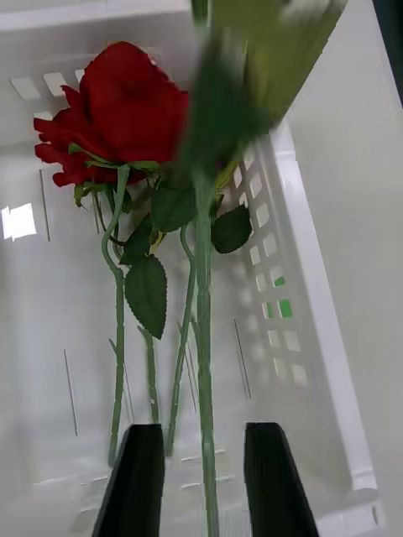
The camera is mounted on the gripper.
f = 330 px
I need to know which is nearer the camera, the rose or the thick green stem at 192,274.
the rose

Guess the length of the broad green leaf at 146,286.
5.1 centimetres

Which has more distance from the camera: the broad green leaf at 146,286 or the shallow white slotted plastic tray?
the shallow white slotted plastic tray

